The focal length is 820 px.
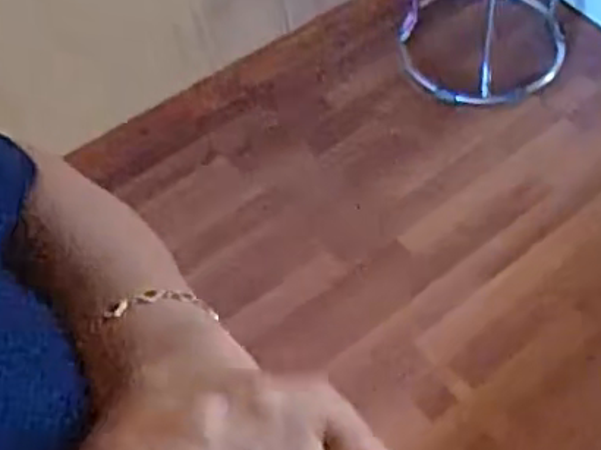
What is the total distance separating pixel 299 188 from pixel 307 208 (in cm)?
4.9

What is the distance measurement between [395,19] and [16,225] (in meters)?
1.62

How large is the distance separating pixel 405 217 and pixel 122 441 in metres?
1.54

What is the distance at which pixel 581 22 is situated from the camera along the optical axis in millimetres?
1813

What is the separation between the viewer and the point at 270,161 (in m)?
1.86

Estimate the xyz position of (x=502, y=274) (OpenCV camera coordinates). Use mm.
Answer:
(372, 92, 1488)

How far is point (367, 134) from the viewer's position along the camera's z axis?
1.81 metres

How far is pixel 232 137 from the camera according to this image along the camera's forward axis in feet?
6.16

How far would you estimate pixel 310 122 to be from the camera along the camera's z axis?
183.9 centimetres

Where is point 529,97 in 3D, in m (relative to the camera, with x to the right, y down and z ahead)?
(0.495, -0.277, 1.725)

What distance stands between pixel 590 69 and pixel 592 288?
59.4 cm

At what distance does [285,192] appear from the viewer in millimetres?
1842

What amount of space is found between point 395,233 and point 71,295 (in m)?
1.44

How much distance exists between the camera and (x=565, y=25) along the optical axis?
1820 mm

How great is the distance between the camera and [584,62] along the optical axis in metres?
1.80

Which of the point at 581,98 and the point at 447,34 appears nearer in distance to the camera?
the point at 581,98

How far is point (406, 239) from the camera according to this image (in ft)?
5.61

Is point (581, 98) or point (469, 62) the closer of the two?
point (581, 98)

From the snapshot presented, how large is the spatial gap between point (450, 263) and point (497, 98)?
1.298 ft

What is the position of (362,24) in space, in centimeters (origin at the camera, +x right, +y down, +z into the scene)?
(14.4, -46.4, 188.7)
